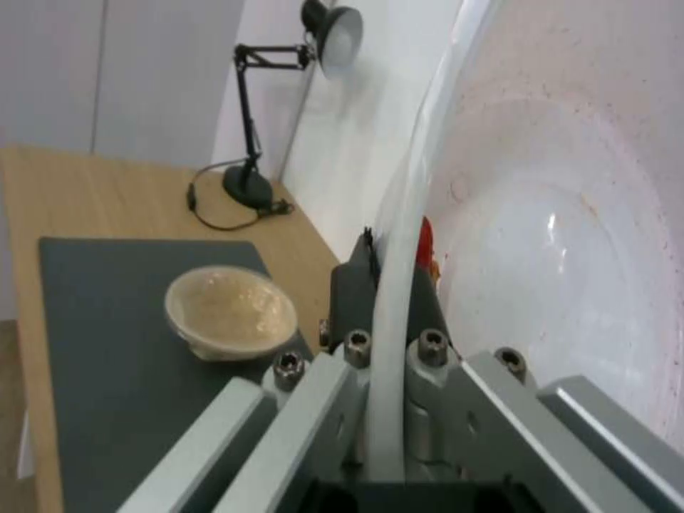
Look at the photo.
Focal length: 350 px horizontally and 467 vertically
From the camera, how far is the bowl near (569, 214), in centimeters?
19.0 cm
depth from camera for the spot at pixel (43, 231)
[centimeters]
59.8 cm
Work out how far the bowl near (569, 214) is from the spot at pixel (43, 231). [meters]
0.764 m
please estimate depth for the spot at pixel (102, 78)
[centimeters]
106.0 cm
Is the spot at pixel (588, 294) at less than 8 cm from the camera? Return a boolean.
false
